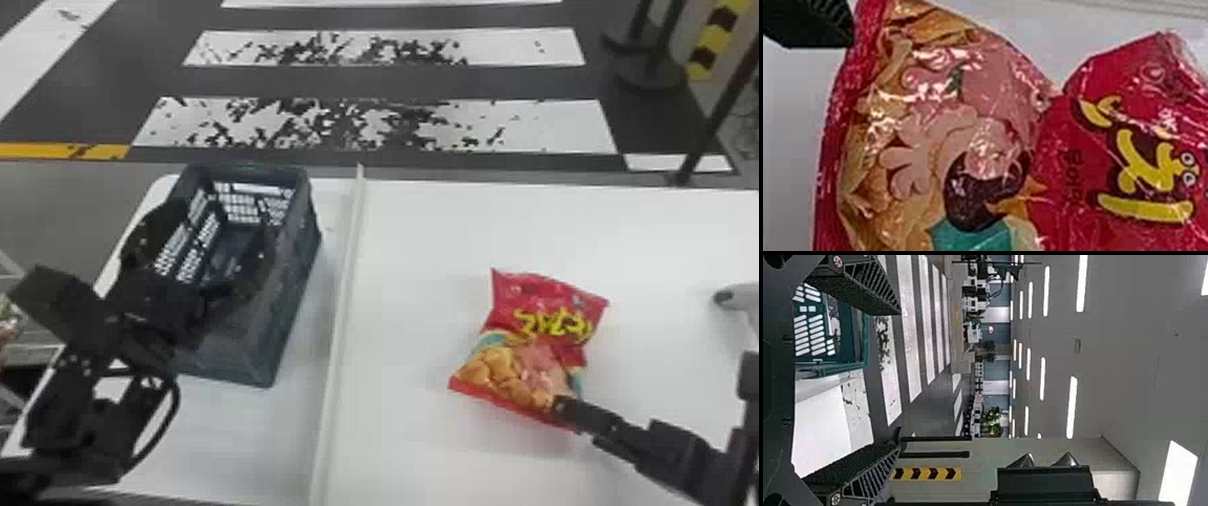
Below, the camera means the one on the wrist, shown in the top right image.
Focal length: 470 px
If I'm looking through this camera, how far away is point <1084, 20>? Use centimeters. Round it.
49cm

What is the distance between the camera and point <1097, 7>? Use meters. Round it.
0.53m

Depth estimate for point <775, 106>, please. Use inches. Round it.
11in

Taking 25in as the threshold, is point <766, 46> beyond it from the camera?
no

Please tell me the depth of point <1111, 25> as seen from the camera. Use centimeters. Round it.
50cm

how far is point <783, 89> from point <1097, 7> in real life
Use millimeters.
352mm

